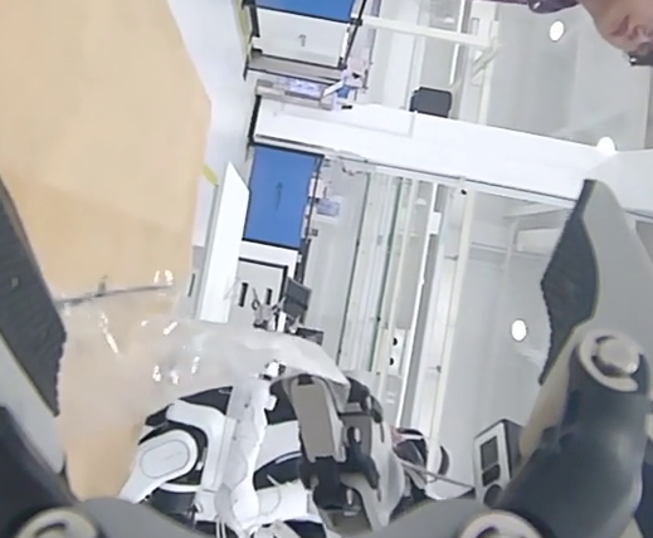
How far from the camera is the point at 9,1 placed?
113 mm

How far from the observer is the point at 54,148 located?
15.2 cm

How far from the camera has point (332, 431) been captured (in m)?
0.38

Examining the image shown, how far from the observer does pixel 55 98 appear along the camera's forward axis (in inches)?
5.73

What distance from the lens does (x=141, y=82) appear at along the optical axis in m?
0.21

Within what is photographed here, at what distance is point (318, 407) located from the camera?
0.38 m

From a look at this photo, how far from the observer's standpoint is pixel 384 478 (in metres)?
0.40
